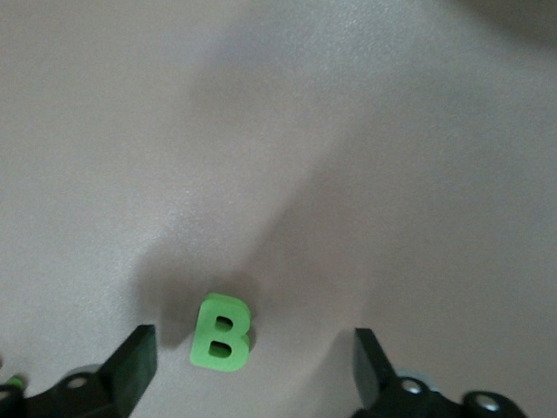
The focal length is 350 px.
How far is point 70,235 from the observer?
0.493 ft

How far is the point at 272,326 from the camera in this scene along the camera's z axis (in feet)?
0.514

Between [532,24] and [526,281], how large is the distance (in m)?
0.109

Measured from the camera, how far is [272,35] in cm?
14.3

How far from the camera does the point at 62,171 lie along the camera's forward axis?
0.482 feet

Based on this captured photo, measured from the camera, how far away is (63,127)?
0.145m

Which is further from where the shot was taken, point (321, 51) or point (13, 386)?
point (321, 51)

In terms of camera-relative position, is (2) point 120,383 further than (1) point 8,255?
No

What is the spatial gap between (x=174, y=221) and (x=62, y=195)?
48 millimetres

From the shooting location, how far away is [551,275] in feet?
0.512

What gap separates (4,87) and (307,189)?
131mm

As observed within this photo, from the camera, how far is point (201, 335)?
148mm

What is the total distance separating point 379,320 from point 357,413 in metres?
0.075

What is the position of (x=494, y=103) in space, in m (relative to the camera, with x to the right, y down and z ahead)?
(0.091, -0.044, 0.147)

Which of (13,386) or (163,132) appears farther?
(163,132)

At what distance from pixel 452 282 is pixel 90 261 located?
16.0 cm

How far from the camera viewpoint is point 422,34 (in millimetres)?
144

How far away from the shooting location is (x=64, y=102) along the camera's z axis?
14.4cm

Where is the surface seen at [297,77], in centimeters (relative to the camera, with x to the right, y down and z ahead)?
(0.8, -5.4, 14.5)

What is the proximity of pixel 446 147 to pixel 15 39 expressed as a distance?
0.182 meters

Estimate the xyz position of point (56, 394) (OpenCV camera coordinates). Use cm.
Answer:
(-6.4, 5.4, 10.0)
